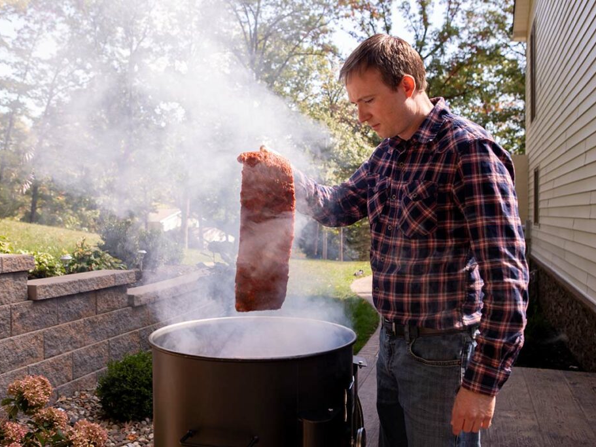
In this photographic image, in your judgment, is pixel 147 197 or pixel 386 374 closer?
pixel 386 374

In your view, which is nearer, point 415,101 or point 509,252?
point 509,252

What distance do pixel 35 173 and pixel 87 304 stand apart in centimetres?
650

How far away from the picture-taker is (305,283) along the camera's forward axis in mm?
8450

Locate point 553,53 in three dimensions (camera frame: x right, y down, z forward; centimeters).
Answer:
(327, -217, 669)

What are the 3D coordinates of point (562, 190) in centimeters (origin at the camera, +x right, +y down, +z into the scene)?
(297, -37, 585)

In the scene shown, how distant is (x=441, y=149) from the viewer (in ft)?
5.27

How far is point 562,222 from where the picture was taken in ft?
19.5

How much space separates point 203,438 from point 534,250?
8029 millimetres

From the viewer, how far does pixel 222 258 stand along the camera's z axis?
16.8ft

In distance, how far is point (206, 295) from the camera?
16.9 feet

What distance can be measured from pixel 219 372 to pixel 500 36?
53.7ft

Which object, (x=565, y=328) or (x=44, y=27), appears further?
(x=44, y=27)

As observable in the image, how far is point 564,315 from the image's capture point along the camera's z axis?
5.56 meters

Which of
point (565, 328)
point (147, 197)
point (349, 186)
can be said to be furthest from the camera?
point (147, 197)

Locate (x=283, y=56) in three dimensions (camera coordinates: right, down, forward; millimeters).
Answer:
(-368, -4247, 13136)

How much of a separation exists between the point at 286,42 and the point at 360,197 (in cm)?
1198

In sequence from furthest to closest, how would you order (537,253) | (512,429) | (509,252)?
(537,253)
(512,429)
(509,252)

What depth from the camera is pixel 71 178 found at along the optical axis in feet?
41.9

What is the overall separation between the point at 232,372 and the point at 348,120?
1394 cm

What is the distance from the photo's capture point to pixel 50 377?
363 cm

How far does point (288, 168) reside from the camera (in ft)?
6.31

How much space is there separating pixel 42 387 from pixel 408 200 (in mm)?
1821
